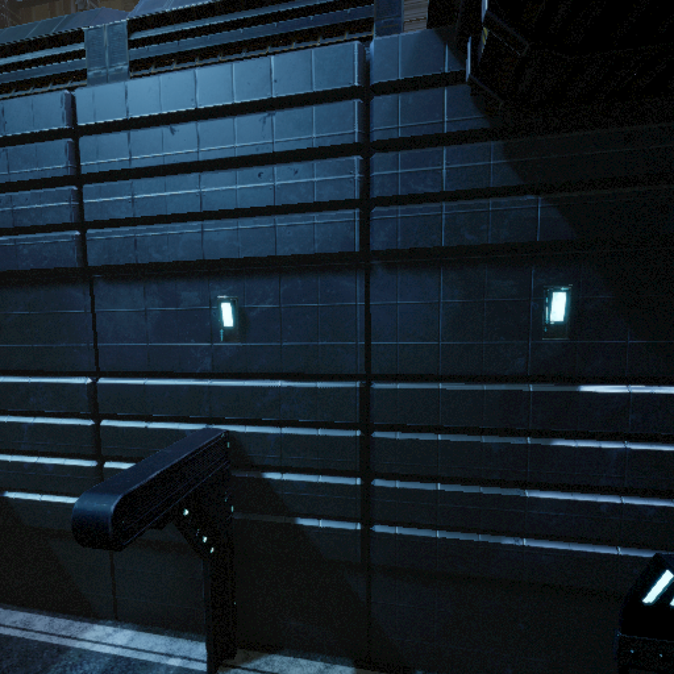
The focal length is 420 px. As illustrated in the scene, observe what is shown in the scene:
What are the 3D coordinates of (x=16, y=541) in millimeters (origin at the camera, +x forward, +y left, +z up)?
(9579, 8014, -5109)

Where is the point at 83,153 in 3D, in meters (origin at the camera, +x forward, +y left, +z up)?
(8.61, 5.24, 3.76)

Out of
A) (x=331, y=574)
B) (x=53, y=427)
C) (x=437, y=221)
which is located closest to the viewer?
(x=437, y=221)

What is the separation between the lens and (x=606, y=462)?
7363 millimetres

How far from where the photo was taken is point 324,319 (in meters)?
8.20

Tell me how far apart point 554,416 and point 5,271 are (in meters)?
11.6

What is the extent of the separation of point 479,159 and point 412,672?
978 centimetres

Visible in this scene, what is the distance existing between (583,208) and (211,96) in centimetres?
686

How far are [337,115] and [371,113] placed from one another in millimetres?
600

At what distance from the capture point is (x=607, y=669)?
7.67 metres

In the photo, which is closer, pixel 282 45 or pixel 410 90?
pixel 410 90

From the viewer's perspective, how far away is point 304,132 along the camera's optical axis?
7.91 m

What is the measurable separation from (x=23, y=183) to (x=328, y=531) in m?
9.82

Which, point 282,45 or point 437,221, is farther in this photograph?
point 282,45

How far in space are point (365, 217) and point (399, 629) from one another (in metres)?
8.16

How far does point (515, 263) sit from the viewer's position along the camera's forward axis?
7672mm

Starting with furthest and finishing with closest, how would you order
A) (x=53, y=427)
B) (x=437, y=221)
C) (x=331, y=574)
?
(x=53, y=427) → (x=331, y=574) → (x=437, y=221)

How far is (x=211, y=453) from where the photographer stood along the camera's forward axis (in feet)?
24.9

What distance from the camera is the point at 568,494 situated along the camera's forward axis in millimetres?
7523

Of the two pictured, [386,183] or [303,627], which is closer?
[386,183]

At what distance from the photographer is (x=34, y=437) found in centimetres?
910

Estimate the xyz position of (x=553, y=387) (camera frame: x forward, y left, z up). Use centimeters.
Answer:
(749, -368, -90)

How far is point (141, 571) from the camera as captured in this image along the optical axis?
29.8 feet
